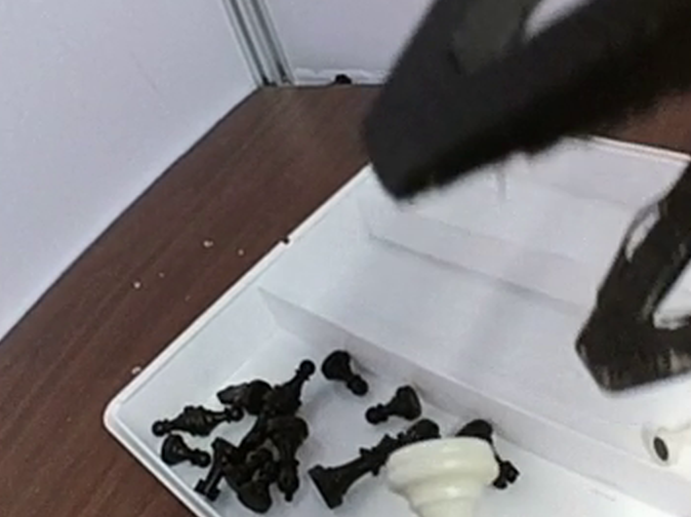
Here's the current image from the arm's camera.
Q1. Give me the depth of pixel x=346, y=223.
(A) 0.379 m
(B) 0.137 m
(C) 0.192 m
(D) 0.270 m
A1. A

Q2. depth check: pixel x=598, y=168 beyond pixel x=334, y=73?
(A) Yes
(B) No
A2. B

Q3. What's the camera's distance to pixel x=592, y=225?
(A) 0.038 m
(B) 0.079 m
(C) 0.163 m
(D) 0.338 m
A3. D

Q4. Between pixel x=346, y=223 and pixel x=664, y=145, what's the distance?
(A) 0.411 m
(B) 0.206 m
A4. B

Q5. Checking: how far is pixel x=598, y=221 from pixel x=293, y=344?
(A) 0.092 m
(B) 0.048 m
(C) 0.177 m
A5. C

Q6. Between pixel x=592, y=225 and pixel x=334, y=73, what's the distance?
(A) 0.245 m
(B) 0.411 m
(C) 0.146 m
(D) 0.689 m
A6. B

